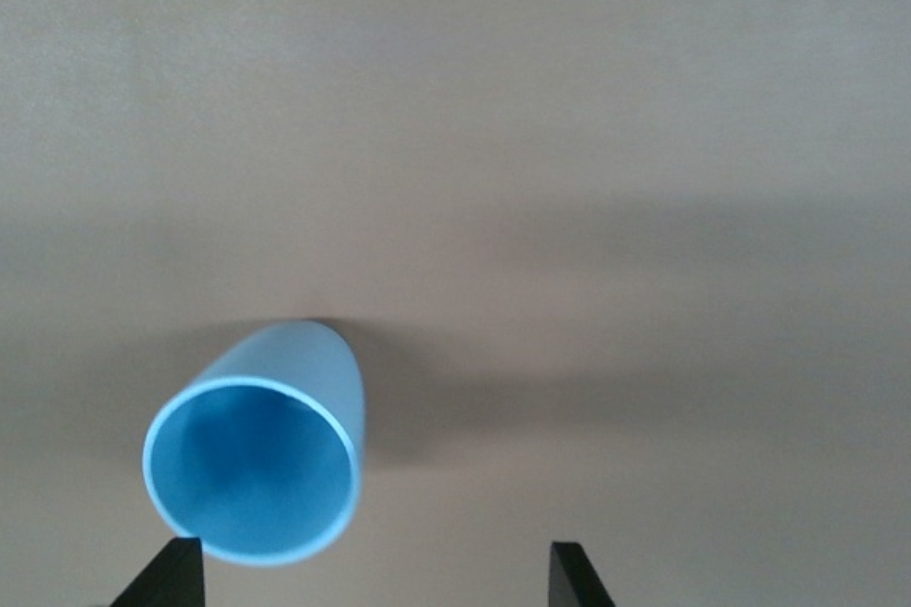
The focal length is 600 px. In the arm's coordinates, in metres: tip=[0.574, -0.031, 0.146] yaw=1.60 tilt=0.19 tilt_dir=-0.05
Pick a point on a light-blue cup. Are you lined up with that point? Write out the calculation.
Light-blue cup: pixel (255, 450)
Going straight down, the gripper lands at: (401, 365)
Offset right in the picture: about -0.068 m
Offset up in the picture: about -0.028 m
Picture right, in the arm's axes = (cos(yaw), sin(yaw)) = (cos(1.60), sin(1.60)) = (-0.029, 1.000)
Picture up, in the arm's axes = (-sin(yaw), cos(yaw)) = (-1.000, -0.029)
Move = offset right * picture right + offset up * picture up = -0.068 * (-0.029, 1.000) + (-0.028) * (-1.000, -0.029) = (0.030, -0.067) m
Target = tip + move = (0.574, -0.031) + (0.030, -0.067) = (0.604, -0.098) m
Length of the move = sqrt(0.030^2 + (-0.067)^2) = 0.073 m
Lined up (within 0.02 m)? 0.073 >= 0.02, so no
